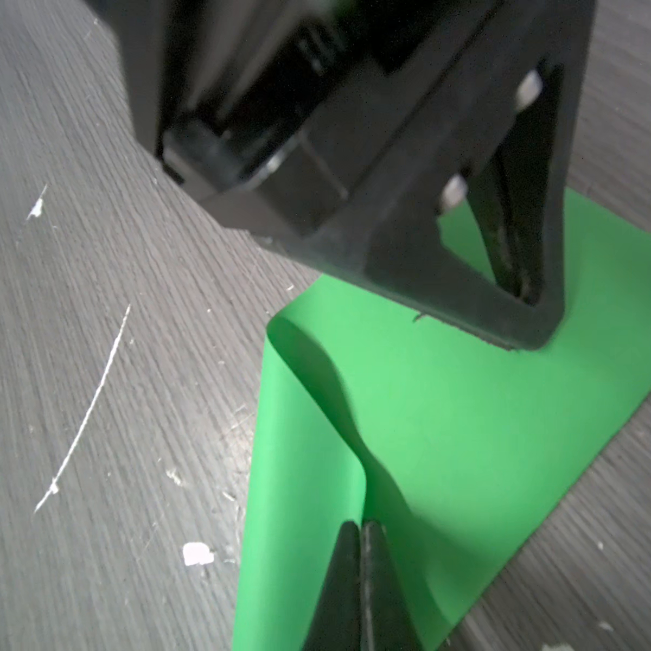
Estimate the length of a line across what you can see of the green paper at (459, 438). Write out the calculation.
True size ≈ 9.6 cm
Edge pixels: (295, 301), (548, 513)
Apparent size = √((548 − 295)² + (513 − 301)²) = 330 px
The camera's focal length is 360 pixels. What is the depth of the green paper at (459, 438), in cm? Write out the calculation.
Distance from the camera = focal length × true size / apparent size = 360 × 9.6 / 330 = 10.5 cm
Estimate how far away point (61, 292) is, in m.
0.167
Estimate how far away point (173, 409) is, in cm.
13.3
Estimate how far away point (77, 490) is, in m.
0.134
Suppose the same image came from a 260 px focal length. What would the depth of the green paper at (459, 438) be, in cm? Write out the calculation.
Distance from the camera = focal length × true size / apparent size = 260 × 9.6 / 330 = 7.6 cm
